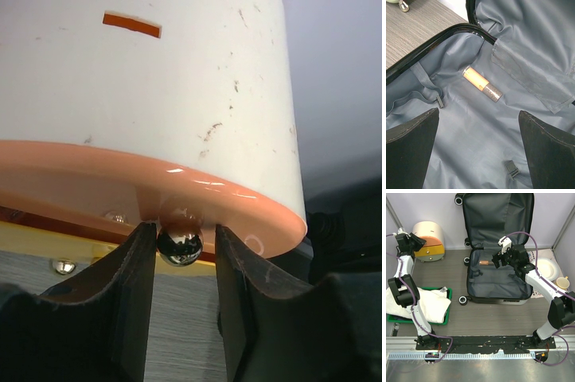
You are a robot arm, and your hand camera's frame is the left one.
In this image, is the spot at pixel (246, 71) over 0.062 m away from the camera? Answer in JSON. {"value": true}
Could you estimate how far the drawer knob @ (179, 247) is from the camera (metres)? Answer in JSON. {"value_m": 0.142}
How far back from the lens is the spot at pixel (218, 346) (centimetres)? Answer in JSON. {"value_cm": 42.2}
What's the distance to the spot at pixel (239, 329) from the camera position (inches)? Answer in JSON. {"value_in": 3.1}
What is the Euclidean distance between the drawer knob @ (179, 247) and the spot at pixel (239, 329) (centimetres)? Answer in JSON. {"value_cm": 6.7}
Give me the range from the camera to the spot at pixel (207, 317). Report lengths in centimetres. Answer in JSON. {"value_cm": 42.0}
